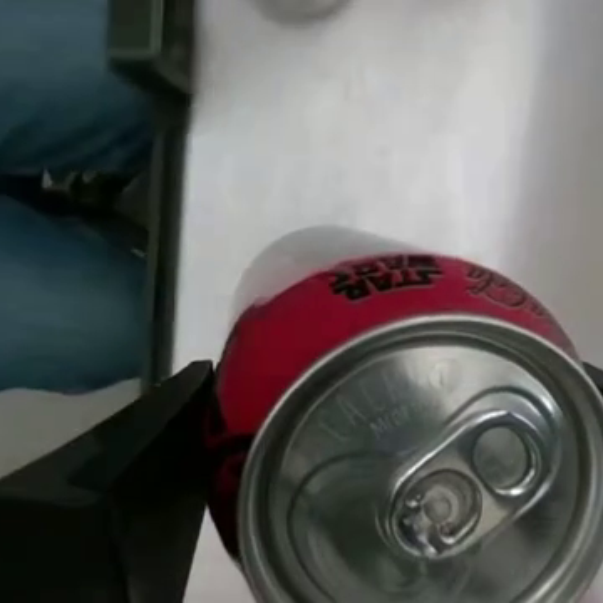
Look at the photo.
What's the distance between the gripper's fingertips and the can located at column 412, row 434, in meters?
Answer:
0.034m
